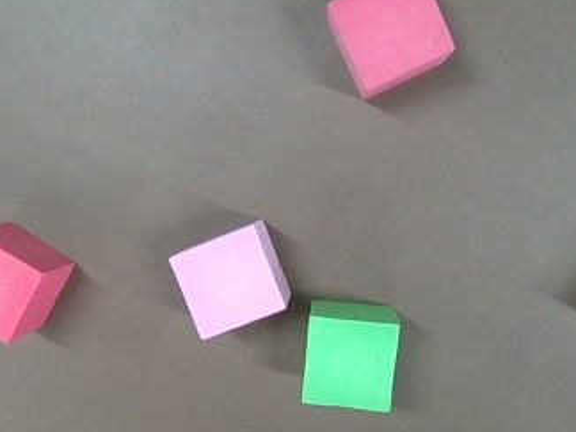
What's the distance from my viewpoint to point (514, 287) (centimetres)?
50 centimeters
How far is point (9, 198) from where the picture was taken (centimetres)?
53 centimeters
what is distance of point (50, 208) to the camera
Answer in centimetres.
53 centimeters
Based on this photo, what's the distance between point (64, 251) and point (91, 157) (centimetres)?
8 centimeters
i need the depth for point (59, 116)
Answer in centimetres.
52 centimeters
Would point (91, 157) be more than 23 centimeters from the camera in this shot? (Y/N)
Y
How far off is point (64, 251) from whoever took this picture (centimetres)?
53 centimeters
